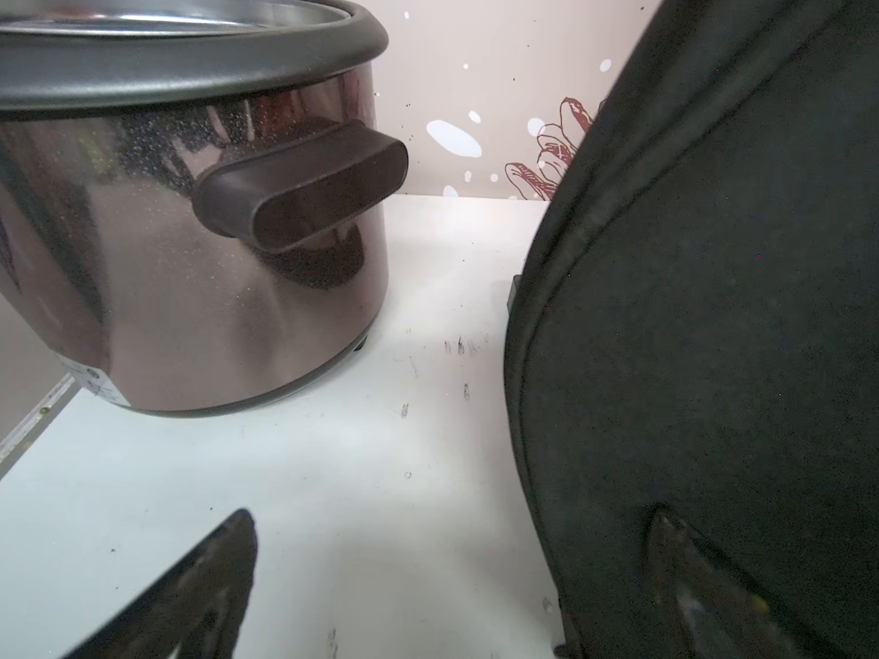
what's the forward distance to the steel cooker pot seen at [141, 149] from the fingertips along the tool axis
Roughly 66 mm.
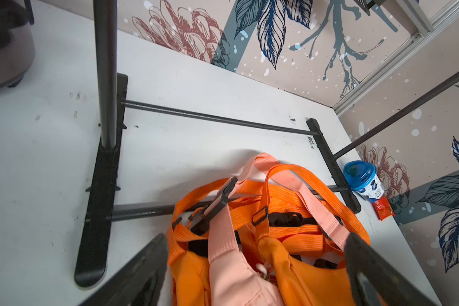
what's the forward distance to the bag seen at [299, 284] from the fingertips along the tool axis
Roughly 63 mm.
